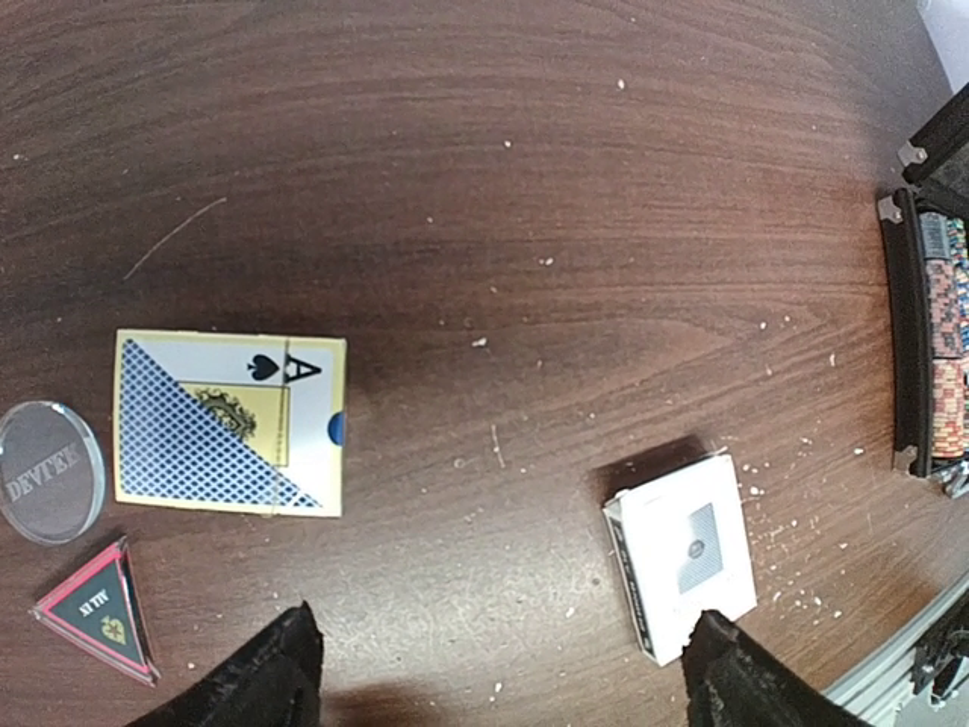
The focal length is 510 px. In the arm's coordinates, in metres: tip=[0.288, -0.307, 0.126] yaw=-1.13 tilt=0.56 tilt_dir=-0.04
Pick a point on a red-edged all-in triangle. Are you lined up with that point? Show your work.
Red-edged all-in triangle: at (93, 609)
Where the gripper would land: (424, 522)
Gap right in the image ≈ -0.153 m
Gap up in the image ≈ -0.045 m
Image right, in the arm's axes = (cos(yaw), sin(yaw)) = (cos(-1.13), sin(-1.13)) = (0.427, -0.904)
Image up, in the arm's axes = (-sin(yaw), cos(yaw)) = (0.904, 0.427)
Move = gap right × image right + gap up × image up = -0.153 × (0.427, -0.904) + (-0.045) × (0.904, 0.427) = (-0.106, 0.119) m
New position = tip + move = (0.288, -0.307) + (-0.106, 0.119) = (0.182, -0.188) m
Length of the move = √((-0.106)² + 0.119²) = 0.159 m
Lined up (within 0.02 m)? 0.159 ≥ 0.02, so no
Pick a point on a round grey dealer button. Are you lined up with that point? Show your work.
Round grey dealer button: at (68, 473)
Where the gripper would land: (424, 522)
Gap right in the image ≈ -0.156 m
Gap up in the image ≈ 0.016 m
Image right, in the arm's axes = (cos(yaw), sin(yaw)) = (cos(-1.13), sin(-1.13)) = (0.427, -0.904)
Image up, in the arm's axes = (-sin(yaw), cos(yaw)) = (0.904, 0.427)
Move = gap right × image right + gap up × image up = -0.156 × (0.427, -0.904) + 0.016 × (0.904, 0.427) = (-0.052, 0.148) m
New position = tip + move = (0.288, -0.307) + (-0.052, 0.148) = (0.236, -0.159) m
Length of the move = √((-0.052)² + 0.148²) = 0.157 m
Lined up (within 0.02 m)? 0.157 ≥ 0.02, so no
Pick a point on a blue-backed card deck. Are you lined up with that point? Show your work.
Blue-backed card deck: at (227, 420)
Where the gripper would land: (424, 522)
Gap right in the image ≈ -0.076 m
Gap up in the image ≈ 0.041 m
Image right, in the arm's axes = (cos(yaw), sin(yaw)) = (cos(-1.13), sin(-1.13)) = (0.427, -0.904)
Image up, in the arm's axes = (-sin(yaw), cos(yaw)) = (0.904, 0.427)
Move = gap right × image right + gap up × image up = -0.076 × (0.427, -0.904) + 0.041 × (0.904, 0.427) = (0.005, 0.086) m
New position = tip + move = (0.288, -0.307) + (0.005, 0.086) = (0.293, -0.221) m
Length of the move = √(0.005² + 0.086²) = 0.086 m
Lined up (within 0.02 m)? 0.086 ≥ 0.02, so no
